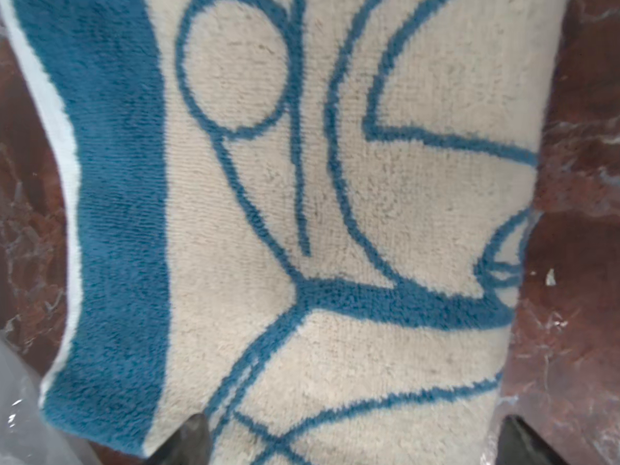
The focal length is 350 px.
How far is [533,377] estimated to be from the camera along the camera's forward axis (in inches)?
4.75

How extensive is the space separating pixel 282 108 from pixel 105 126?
0.235 feet

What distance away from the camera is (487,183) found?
0.097 metres

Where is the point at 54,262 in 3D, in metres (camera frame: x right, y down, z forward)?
(-0.143, 0.016, 0.219)

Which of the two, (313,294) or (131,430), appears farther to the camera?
(131,430)

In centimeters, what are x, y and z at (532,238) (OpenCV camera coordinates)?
(7.9, 0.2, 11.5)

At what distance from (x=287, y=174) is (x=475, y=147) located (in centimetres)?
5.9

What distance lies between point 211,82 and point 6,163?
17.1 cm

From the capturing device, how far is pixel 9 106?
21.5 centimetres

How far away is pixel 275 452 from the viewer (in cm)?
13.0

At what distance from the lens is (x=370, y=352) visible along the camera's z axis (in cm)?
11.5

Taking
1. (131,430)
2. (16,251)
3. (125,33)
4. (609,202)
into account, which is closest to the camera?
(609,202)

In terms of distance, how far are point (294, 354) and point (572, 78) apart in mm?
127

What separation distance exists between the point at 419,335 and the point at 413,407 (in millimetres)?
23

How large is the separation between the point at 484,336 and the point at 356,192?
0.058 meters

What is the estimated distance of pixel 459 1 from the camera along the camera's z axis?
3.60 inches

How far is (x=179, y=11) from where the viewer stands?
121 mm

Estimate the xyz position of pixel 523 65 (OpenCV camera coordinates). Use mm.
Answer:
(60, -43, 90)

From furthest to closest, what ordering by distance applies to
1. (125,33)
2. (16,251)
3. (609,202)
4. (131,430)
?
(16,251) → (131,430) → (125,33) → (609,202)

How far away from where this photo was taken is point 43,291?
227mm

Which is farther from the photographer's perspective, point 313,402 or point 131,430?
point 131,430

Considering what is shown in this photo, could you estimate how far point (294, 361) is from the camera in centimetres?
12.6
